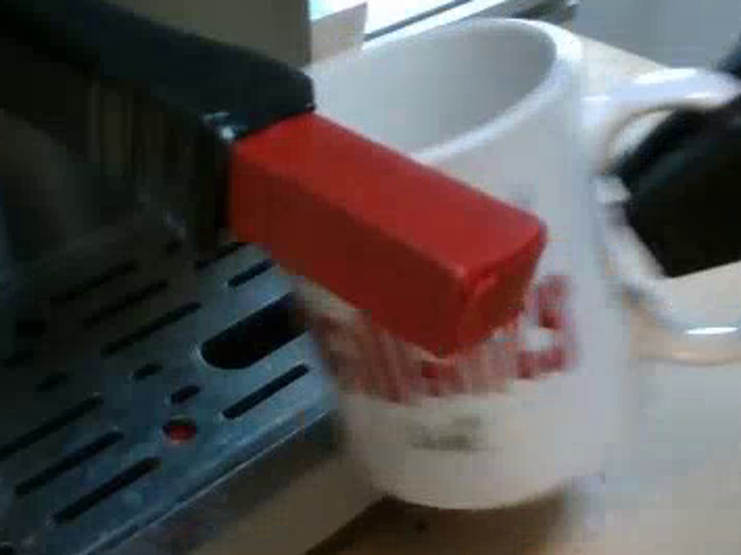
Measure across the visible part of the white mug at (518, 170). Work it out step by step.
Actual size ≈ 11.5 cm
Opposite edges: (469, 22), (609, 442)
Size in pixels = sqrt((609 - 469)^2 + (442 - 22)^2) = 443 px
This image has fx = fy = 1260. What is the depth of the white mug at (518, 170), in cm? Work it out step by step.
Depth = focal length * actual size / size in pixels = 1260 * 11.5 / 443 = 32.7 cm
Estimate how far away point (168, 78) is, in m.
0.199
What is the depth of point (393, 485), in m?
0.351
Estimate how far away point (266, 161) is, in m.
0.188
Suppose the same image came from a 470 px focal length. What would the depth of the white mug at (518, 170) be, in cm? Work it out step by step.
Depth = focal length * actual size / size in pixels = 470 * 11.5 / 443 = 12.2 cm
